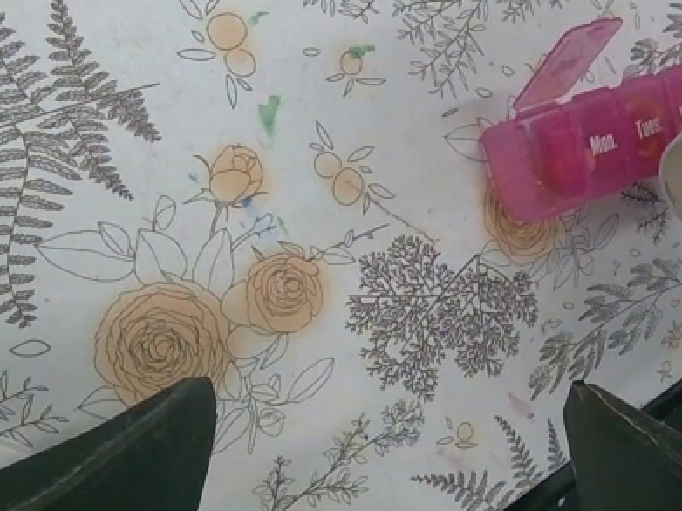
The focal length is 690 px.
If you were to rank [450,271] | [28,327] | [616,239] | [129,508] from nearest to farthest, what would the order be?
[129,508] < [28,327] < [450,271] < [616,239]

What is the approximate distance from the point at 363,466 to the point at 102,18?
16.1 cm

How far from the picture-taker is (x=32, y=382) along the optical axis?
0.19 m

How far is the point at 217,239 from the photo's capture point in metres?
0.21

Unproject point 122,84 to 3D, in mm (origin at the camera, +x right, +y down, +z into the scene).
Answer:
(-62, -48, 205)

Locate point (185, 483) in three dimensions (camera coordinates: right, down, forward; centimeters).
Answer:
(-3.0, 4.4, 13.1)

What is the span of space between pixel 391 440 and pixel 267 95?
0.12m

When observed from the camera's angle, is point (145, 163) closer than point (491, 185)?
Yes

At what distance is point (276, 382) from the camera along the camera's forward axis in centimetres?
22.1

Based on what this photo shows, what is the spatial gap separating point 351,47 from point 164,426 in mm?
159

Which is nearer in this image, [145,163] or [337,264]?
[145,163]

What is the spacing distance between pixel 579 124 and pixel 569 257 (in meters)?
0.06

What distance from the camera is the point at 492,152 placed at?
0.26 m

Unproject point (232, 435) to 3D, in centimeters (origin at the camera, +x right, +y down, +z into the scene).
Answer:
(-3.4, 5.6, 21.3)

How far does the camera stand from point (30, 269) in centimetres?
19.1

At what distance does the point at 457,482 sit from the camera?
250 mm

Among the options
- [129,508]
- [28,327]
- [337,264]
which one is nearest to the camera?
[129,508]

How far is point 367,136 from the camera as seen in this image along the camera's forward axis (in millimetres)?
240

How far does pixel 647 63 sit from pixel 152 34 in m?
0.22

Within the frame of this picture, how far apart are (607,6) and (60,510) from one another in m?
0.30

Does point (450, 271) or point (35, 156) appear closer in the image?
point (35, 156)

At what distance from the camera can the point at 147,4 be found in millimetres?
209

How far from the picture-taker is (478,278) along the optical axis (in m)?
0.26
